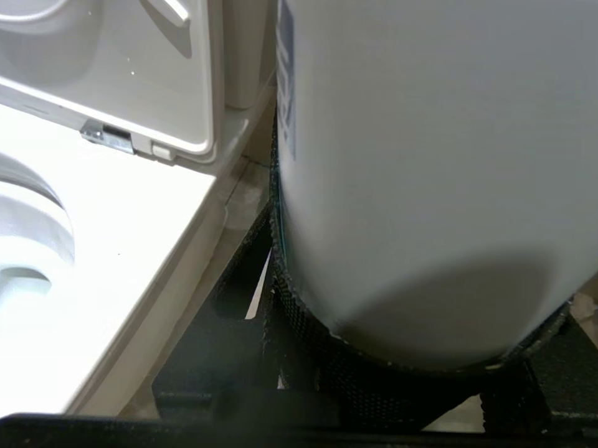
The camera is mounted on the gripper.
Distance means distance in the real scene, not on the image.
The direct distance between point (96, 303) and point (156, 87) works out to 20.5 centimeters.
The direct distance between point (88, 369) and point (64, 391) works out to 2.2 centimeters.
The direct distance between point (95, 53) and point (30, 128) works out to 14.1 centimeters.
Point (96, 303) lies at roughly 38.2 centimeters from the camera.
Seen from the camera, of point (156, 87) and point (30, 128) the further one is point (30, 128).
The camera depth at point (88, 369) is 35.6 centimeters.
